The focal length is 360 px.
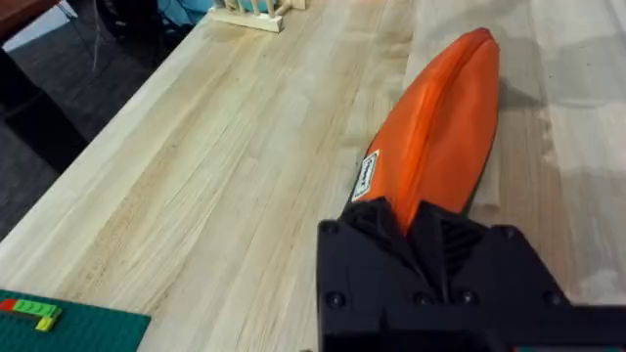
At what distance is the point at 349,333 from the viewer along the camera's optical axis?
9.7 centimetres

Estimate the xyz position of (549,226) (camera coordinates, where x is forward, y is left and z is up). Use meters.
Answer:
(0.261, -0.175, -0.034)

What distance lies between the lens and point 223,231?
294 mm

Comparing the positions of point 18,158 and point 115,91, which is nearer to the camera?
point 18,158

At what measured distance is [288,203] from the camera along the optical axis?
304 mm

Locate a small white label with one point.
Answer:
(369,176)

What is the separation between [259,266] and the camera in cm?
27.0

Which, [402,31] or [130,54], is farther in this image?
[130,54]

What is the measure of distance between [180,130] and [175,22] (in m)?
1.87

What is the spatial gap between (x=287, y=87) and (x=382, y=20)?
0.582 feet

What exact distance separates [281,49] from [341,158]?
0.21 m

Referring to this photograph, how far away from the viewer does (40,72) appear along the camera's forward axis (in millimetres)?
2294

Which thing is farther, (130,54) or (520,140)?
(130,54)

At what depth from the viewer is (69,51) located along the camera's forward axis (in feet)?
8.01

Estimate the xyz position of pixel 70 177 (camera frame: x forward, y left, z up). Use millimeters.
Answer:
(358, 241, 2)

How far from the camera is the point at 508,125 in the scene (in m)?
0.33

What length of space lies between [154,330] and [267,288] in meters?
0.08

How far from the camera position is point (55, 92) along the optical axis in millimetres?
2128
